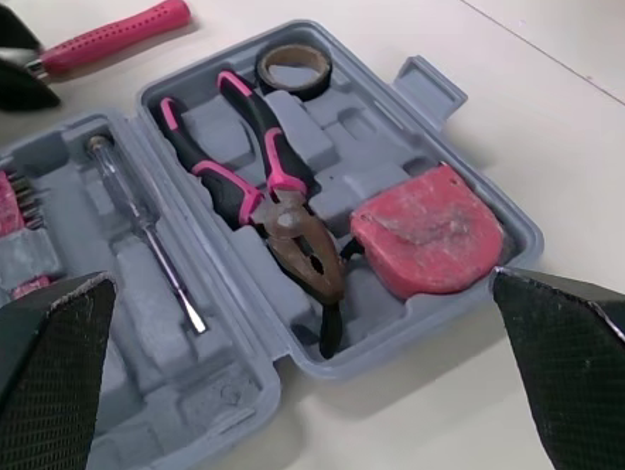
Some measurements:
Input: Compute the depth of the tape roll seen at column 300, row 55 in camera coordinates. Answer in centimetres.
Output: It's roughly 32.6cm from the lens.
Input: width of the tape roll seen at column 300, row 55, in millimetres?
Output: 43mm wide.
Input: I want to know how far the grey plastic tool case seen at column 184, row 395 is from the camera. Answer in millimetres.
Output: Somewhere near 227mm.
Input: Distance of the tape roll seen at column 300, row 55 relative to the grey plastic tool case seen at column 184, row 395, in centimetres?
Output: It comes to 20.8cm.
